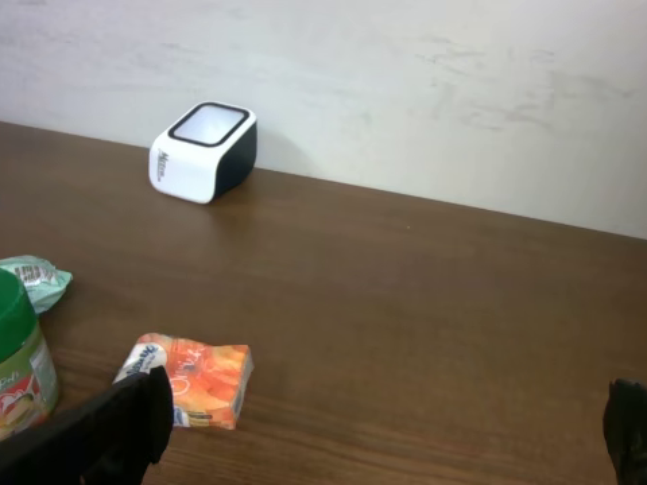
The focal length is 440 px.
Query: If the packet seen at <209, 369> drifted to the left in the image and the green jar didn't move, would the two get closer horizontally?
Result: yes
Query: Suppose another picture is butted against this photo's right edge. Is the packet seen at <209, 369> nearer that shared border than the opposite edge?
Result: no
